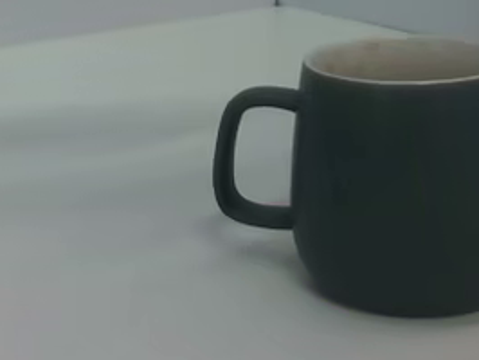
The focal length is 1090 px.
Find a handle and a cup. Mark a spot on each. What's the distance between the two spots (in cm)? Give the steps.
Handle: pixel (254, 215), depth: about 44.3 cm
Cup: pixel (411, 216), depth: about 38.0 cm
Offset across the image: about 5.1 cm
Depth offset = 44.3 - 38.0 = 6.3 cm
Distance = sqrt(offset across the image^2 + depth offset^2) = sqrt(5.1^2 + 6.3^2) = 8.1 cm
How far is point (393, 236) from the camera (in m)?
0.383
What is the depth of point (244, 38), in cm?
87.1
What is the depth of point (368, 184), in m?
0.385
